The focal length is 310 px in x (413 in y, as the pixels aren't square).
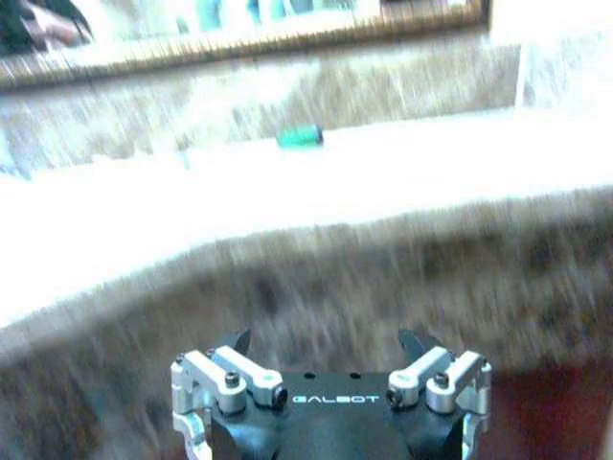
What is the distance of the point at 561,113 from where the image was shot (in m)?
0.57

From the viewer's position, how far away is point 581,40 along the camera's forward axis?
1.767 ft

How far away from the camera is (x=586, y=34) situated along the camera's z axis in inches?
20.93

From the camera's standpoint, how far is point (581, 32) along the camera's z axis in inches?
21.18

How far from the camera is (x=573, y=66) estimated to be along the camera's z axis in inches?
21.60
